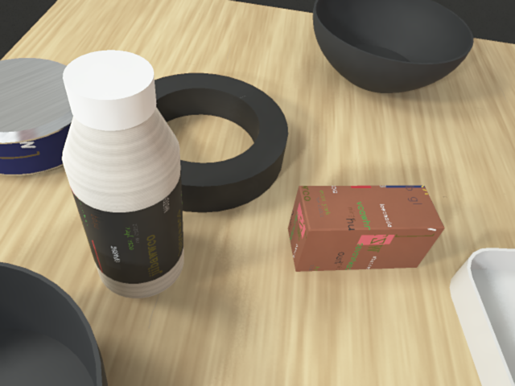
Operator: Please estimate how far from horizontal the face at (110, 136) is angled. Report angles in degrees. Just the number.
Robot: 67
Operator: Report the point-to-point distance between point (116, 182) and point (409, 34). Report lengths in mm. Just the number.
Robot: 346
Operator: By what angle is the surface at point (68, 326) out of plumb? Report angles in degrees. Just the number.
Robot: 9
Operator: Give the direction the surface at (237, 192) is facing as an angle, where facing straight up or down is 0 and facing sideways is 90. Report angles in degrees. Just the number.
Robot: 90
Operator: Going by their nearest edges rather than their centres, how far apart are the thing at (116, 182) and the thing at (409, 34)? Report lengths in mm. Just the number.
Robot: 184
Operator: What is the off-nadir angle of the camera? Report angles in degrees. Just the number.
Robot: 42
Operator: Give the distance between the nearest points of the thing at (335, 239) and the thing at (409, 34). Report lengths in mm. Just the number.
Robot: 112
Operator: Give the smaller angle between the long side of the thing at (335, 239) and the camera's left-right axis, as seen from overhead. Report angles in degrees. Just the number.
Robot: 6
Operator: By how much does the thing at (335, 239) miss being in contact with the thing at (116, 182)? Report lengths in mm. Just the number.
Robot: 62
